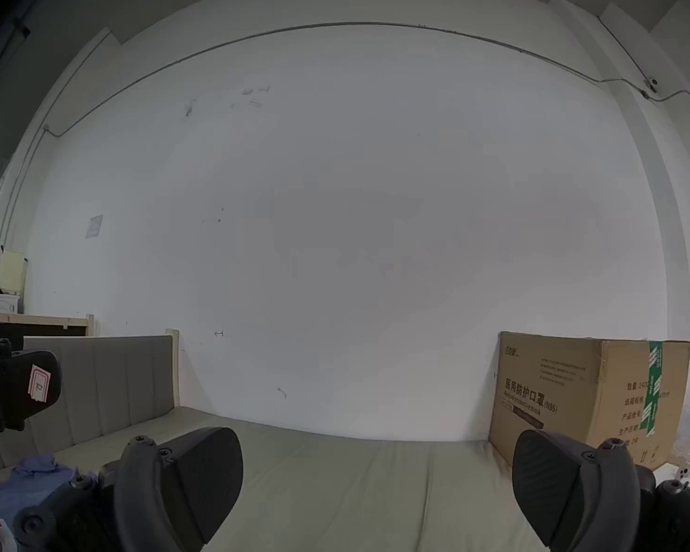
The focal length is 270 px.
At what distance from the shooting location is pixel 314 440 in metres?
0.915

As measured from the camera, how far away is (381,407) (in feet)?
3.230

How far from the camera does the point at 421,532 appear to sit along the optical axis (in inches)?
15.37

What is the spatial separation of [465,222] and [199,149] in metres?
1.548

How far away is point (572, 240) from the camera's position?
0.979m

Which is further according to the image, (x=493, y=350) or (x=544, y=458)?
(x=493, y=350)

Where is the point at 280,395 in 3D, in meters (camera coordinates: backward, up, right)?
(-1.048, -0.506, -0.288)

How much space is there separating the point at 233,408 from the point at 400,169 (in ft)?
4.407

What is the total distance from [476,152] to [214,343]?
1552 millimetres

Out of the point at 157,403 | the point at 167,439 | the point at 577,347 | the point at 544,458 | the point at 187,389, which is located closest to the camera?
the point at 544,458

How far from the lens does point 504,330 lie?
0.971m

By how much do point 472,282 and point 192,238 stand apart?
1.371 meters

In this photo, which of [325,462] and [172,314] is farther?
[172,314]

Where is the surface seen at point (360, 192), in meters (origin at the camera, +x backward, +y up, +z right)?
(-1.164, 0.377, 0.063)

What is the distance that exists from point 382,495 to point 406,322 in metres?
0.653

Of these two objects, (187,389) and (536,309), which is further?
(187,389)

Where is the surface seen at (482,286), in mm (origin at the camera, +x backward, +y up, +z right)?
(-1017, -34, 574)

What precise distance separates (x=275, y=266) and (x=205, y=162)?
82.5cm

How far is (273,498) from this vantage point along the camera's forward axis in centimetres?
51.3

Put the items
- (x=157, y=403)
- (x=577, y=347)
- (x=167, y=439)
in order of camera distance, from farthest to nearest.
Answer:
(x=157, y=403), (x=167, y=439), (x=577, y=347)

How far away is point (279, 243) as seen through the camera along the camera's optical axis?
1.170m

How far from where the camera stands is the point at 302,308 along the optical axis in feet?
3.617

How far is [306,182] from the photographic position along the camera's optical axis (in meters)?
1.211
